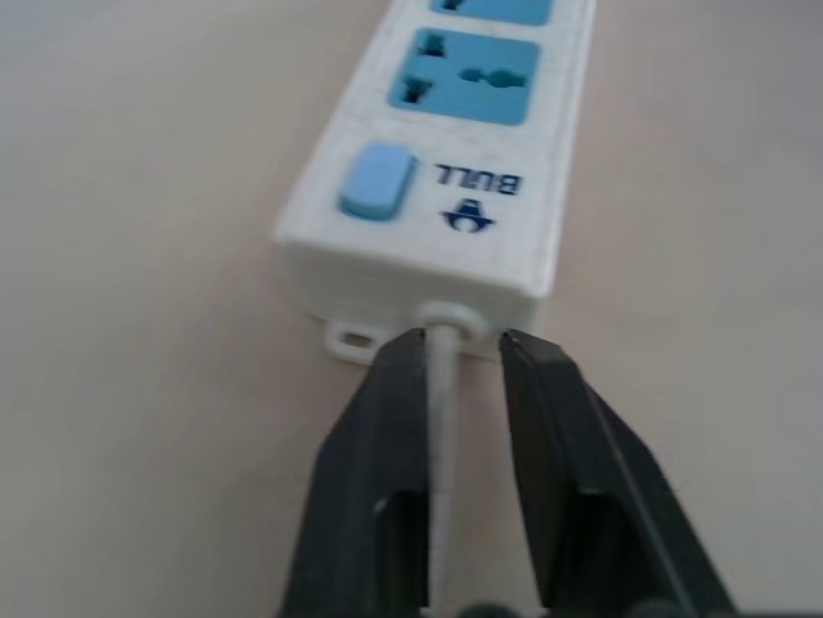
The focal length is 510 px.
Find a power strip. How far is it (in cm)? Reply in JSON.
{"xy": [421, 219], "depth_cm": 10.2}
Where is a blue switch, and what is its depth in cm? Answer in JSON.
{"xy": [381, 173], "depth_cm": 10.5}
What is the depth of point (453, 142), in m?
0.113
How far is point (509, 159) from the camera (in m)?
0.111
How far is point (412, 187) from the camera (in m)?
0.107
